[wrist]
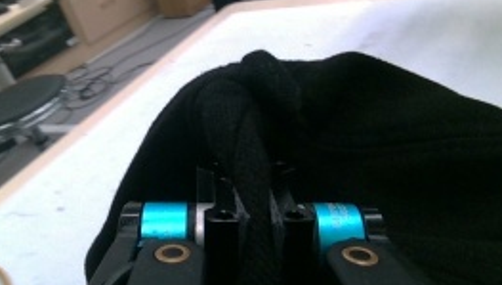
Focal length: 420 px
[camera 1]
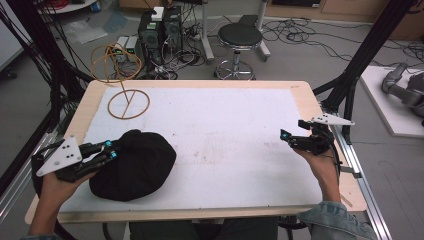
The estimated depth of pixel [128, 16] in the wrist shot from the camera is 3.16 m.
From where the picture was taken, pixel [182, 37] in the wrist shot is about 2.81 m away.
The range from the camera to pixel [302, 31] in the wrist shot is 0.63 m.
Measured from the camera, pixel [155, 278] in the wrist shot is 0.06 m away.
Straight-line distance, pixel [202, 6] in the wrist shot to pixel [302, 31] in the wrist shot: 2.78 m.
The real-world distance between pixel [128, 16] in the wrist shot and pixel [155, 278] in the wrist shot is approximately 3.38 m.
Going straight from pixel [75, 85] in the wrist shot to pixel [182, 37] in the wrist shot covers 0.78 m.
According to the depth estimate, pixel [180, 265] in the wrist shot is 0.07 m from the camera.
